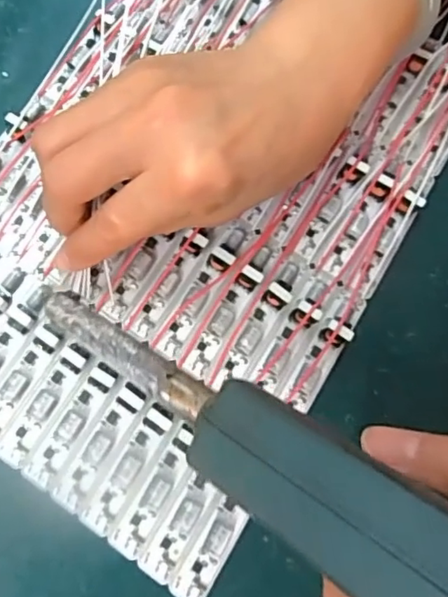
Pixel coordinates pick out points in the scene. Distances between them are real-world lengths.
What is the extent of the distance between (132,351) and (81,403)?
76mm

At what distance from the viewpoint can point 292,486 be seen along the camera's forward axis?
0.148 meters

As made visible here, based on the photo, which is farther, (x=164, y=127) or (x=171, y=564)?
(x=171, y=564)

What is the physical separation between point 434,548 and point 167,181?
4.81 inches

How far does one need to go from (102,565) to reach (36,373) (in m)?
0.081

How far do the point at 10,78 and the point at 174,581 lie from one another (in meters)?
0.245

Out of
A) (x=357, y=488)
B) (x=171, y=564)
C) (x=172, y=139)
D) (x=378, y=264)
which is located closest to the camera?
(x=357, y=488)

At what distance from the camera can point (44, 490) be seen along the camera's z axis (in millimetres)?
239

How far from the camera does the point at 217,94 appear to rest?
0.647ft

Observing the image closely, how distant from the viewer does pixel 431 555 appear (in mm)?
133

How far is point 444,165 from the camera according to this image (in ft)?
0.992

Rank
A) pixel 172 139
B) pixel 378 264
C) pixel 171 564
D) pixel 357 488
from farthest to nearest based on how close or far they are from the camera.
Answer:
pixel 378 264 → pixel 171 564 → pixel 172 139 → pixel 357 488

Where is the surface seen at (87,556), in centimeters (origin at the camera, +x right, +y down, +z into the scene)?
(-5.8, 10.3, 24.1)

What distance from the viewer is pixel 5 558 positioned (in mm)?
235

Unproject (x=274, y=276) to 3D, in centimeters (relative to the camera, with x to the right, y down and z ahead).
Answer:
(2.1, -1.2, 27.4)

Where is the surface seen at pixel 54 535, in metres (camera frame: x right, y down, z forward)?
(-0.072, 0.096, 0.239)

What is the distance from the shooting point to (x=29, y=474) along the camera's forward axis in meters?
0.239

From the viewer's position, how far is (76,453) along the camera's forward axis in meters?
0.244

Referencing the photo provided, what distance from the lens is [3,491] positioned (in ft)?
0.776

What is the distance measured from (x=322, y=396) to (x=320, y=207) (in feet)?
0.287

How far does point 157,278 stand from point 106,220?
0.058 meters

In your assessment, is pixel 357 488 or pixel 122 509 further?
pixel 122 509

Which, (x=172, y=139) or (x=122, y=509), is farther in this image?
(x=122, y=509)
